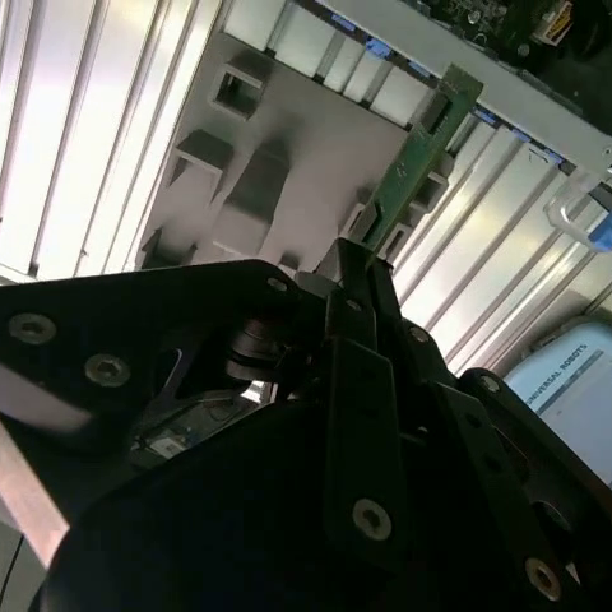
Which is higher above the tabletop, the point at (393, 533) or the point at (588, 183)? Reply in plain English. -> Of the point at (393, 533) and the point at (588, 183), the point at (393, 533) is higher.
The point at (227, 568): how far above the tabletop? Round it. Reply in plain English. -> Relative to the tabletop, the height of the point at (227, 568) is 37 centimetres.
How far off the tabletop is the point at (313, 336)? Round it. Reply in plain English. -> Measured up from the tabletop, the point at (313, 336) is at 31 centimetres.
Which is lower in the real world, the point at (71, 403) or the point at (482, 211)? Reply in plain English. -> The one that's lower is the point at (482, 211).
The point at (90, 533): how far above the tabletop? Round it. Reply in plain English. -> The point at (90, 533) is 37 centimetres above the tabletop.
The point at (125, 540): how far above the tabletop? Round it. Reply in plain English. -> The point at (125, 540) is 37 centimetres above the tabletop.
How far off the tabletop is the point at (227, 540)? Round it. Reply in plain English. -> Relative to the tabletop, the height of the point at (227, 540) is 37 centimetres.
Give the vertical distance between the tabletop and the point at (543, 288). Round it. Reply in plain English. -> Measured up from the tabletop, the point at (543, 288) is at 0 centimetres.
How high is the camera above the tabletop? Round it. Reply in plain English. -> The lens's height over the tabletop is 40 centimetres.
